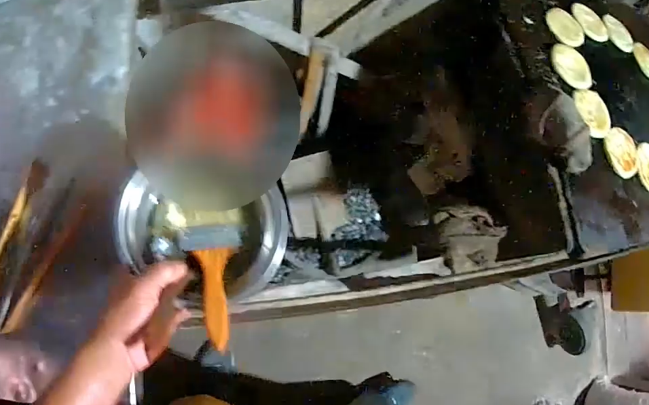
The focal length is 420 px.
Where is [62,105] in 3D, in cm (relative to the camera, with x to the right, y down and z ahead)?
(-40.5, -16.2, 55.3)

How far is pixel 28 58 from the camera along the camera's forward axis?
0.564 metres

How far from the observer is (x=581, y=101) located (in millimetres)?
697

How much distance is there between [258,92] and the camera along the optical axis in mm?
1057

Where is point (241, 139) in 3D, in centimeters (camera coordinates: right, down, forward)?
(-21.3, -16.4, 106.2)

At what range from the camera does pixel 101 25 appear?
0.589m

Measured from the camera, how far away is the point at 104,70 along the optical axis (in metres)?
0.578

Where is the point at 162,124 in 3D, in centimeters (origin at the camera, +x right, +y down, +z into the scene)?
(-39.4, -19.7, 96.6)

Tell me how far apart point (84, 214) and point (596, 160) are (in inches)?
34.86

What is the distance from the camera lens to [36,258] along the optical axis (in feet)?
1.602

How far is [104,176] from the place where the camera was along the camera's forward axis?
54.8 cm

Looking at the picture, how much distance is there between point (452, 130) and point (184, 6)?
70.6cm

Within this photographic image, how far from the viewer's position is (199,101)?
0.990 m

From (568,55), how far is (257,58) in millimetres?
750

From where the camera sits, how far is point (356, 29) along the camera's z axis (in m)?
0.900

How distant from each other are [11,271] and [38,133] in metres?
0.228

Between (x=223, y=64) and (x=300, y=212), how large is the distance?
457 mm
